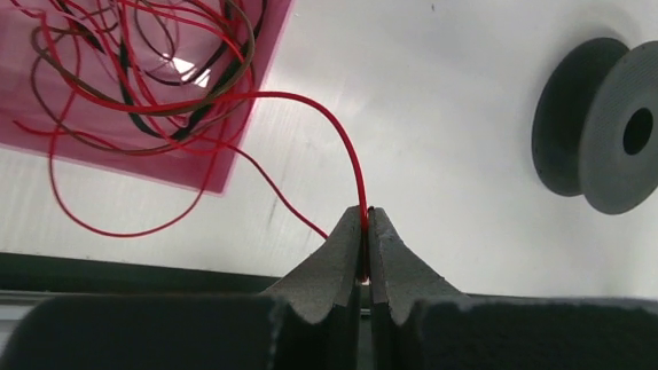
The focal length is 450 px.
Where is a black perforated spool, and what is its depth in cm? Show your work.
Pixel: (612, 112)
Endpoints: (580, 194), (642, 45)
Apparent span = √((642 - 580)² + (194 - 45)²) = 161 px
Actual span ≈ 16.6 cm
Depth = focal length · actual span / apparent span = 450 · 16.6 / 161 = 46.4 cm
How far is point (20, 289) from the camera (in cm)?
31.5
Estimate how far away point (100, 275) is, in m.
0.334
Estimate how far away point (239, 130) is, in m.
0.280
